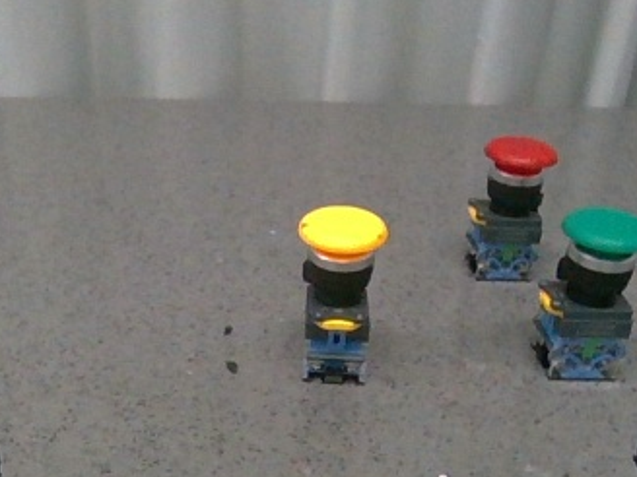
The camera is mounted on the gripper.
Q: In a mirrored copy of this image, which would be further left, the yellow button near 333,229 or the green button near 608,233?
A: the green button
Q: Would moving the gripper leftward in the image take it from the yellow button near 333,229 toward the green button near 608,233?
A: no
